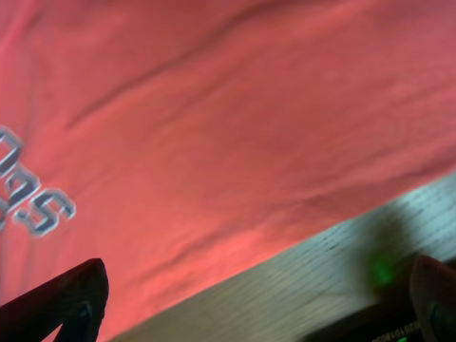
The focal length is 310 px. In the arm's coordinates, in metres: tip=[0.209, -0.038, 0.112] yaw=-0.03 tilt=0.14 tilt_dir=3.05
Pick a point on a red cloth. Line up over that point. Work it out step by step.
Red cloth: at (222, 123)
Spot straight below the gripper: (284, 145)
Offset right in the image ≈ -0.042 m
Offset up in the image ≈ 0.014 m
Image right, in the arm's axes = (cos(yaw), sin(yaw)) = (cos(-0.03), sin(-0.03)) = (1.000, -0.030)
Image up, in the arm's axes = (-sin(yaw), cos(yaw)) = (0.030, 1.000)
Move = offset right * image right + offset up * image up = -0.042 * (1.000, -0.030) + 0.014 * (0.030, 1.000) = (-0.042, 0.015) m
Goal = tip + move = (0.209, -0.038) + (-0.042, 0.015) = (0.167, -0.023) m
Length of the move = sqrt((-0.042)^2 + 0.015^2) = 0.045 m
Already lined up (within 0.02 m)? 0.045 >= 0.02, so no
